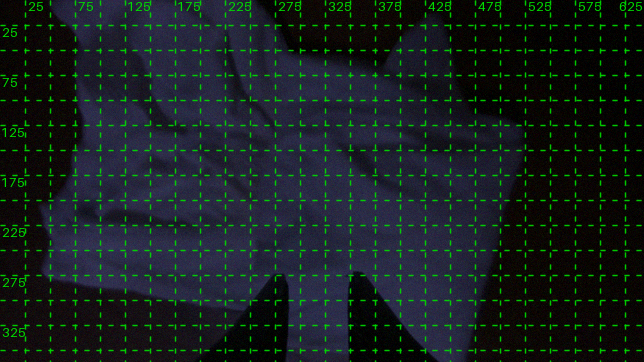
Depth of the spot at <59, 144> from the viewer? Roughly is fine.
Relative to the camera, the spot at <59, 144> sits at a depth of 29 cm.

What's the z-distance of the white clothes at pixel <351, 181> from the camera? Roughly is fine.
In this image, the depth of the white clothes at pixel <351, 181> is roughly 21 cm.

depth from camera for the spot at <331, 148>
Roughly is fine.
Along the camera's viewing axis, the spot at <331, 148> is 21 cm out.

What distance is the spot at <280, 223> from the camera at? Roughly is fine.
Along the camera's viewing axis, the spot at <280, 223> is 22 cm out.

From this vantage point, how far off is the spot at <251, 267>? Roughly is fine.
As far as I can tell, the spot at <251, 267> is 26 cm from the camera.

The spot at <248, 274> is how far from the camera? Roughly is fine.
The spot at <248, 274> appears at a camera distance of 26 cm.

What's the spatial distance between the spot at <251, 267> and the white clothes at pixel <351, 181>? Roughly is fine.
The Euclidean distance from the spot at <251, 267> to the white clothes at pixel <351, 181> measures 11 cm.

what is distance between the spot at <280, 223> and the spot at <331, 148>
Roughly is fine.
Straight-line distance, the spot at <280, 223> to the spot at <331, 148>: 6 cm.

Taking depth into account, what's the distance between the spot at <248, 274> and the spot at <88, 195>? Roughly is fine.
The distance from the spot at <248, 274> to the spot at <88, 195> is 16 cm.

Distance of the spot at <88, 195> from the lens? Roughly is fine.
The distance between the lens and the spot at <88, 195> is 28 cm.

